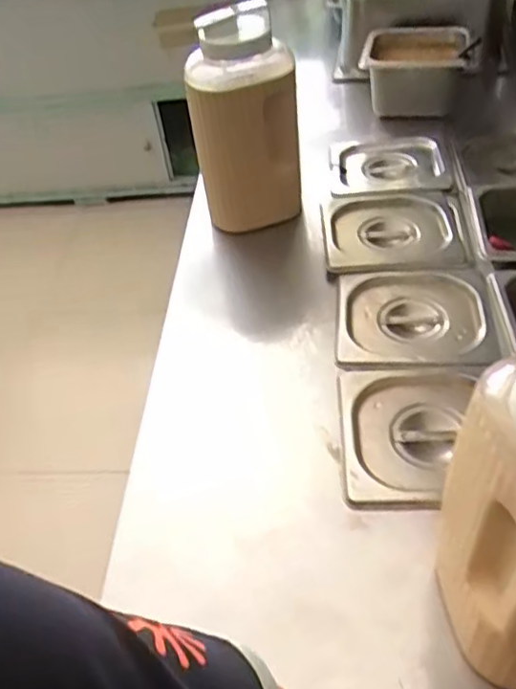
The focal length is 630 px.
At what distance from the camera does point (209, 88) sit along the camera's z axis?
76.9 cm

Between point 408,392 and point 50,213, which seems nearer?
point 408,392

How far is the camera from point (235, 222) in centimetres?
87.8

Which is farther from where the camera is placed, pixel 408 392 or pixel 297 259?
pixel 297 259

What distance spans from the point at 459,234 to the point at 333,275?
17.2 cm

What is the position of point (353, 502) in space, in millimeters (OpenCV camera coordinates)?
(86, 143, 573)

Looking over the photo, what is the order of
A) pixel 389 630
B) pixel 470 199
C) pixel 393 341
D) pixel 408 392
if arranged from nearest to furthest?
pixel 389 630, pixel 408 392, pixel 393 341, pixel 470 199

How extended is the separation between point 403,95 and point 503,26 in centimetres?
28.3

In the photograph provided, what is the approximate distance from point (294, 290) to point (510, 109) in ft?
2.317

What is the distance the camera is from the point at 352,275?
796mm

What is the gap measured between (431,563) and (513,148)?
0.695 m

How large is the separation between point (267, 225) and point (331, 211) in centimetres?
9.1

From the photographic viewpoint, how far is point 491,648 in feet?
1.407

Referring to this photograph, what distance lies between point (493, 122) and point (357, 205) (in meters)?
0.562

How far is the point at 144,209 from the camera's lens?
243.8cm

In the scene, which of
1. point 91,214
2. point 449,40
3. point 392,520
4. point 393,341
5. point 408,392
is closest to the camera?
point 392,520

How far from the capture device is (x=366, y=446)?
61.1 cm

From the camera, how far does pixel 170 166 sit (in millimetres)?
2587

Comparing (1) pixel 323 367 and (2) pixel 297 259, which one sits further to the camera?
(2) pixel 297 259

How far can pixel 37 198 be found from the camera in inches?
97.98

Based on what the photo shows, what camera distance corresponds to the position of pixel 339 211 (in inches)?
34.51

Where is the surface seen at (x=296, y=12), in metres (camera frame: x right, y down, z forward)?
(0.116, -0.996, 1.909)

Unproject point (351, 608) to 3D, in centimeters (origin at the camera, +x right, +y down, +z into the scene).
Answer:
(7.5, 21.3, 51.4)
